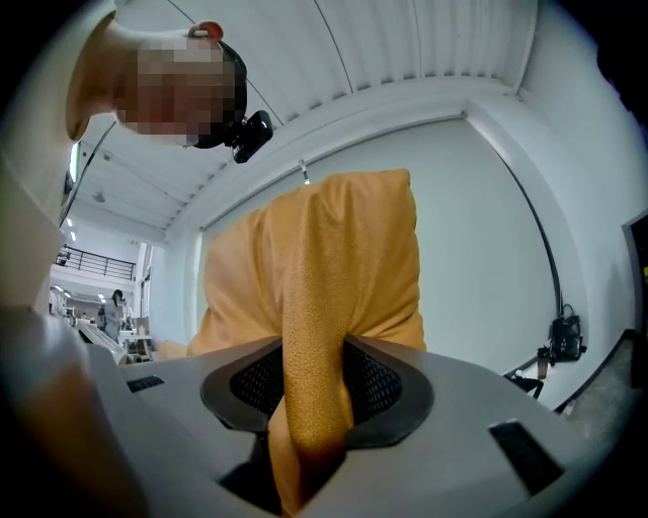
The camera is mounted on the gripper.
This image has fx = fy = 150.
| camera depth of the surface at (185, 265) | 1.46 m |
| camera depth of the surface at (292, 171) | 1.34 m |
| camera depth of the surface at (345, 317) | 0.10 m |
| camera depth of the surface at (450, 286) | 0.74 m |
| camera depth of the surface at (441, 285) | 0.76 m |
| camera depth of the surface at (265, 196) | 1.42 m |
